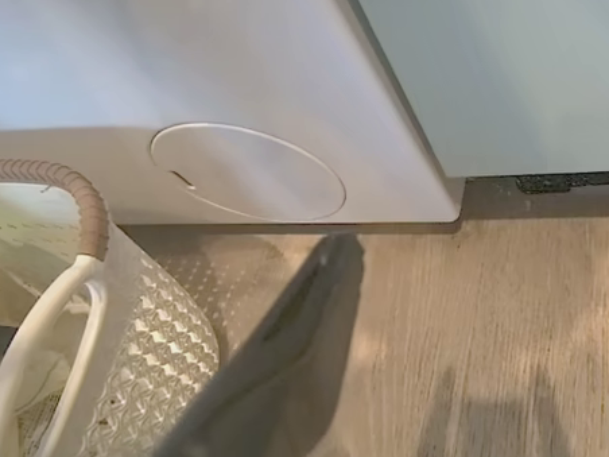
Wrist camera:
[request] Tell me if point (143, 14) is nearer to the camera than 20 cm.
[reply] No.
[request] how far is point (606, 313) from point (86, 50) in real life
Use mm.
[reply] Roughly 297 mm in a straight line.
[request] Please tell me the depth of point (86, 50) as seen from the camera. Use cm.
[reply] Roughly 32.8 cm from the viewpoint.
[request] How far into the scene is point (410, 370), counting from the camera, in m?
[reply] That's 0.397 m.
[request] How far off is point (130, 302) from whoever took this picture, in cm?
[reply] Maybe 36.9 cm.
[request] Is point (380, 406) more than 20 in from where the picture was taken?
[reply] No.
